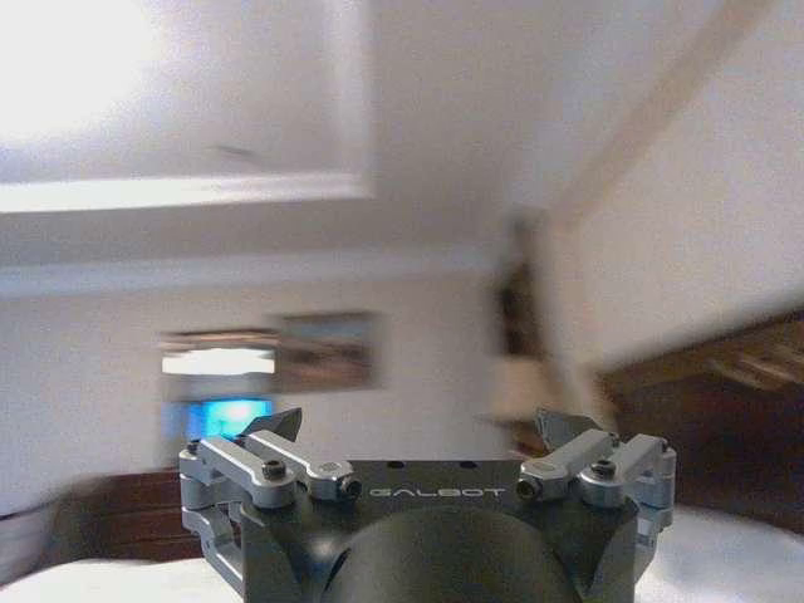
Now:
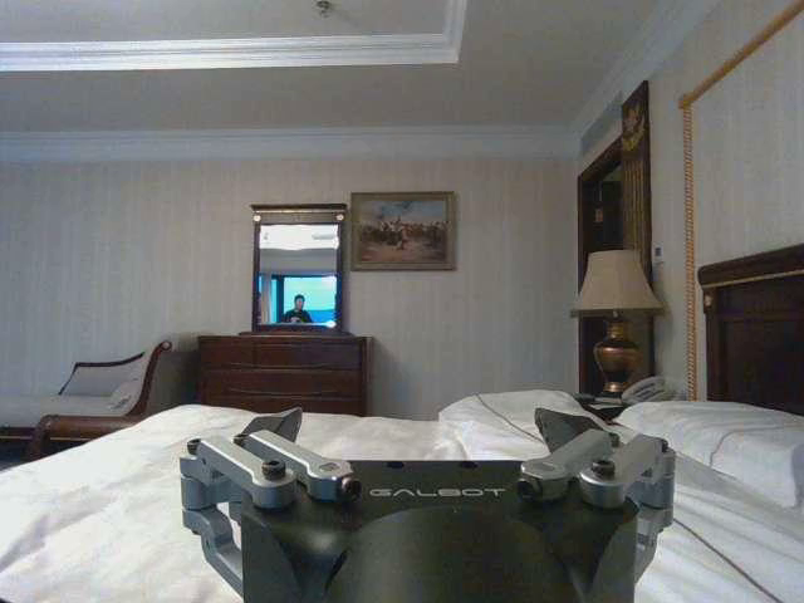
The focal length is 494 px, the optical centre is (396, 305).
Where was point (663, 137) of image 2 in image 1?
[548, 255]
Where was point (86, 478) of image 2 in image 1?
out of view
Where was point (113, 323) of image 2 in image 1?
[8, 469]
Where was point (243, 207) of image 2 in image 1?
[162, 336]
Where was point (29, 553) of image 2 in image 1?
out of view
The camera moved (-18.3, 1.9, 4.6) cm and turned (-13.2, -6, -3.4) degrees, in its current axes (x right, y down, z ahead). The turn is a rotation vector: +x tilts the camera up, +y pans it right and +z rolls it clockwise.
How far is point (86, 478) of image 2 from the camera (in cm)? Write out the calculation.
In image 1: out of view, so can't triangulate
Estimated depth ≈ 95.1 cm
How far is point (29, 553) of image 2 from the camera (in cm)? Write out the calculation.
In image 1: out of view, so can't triangulate
Estimated depth ≈ 67.0 cm
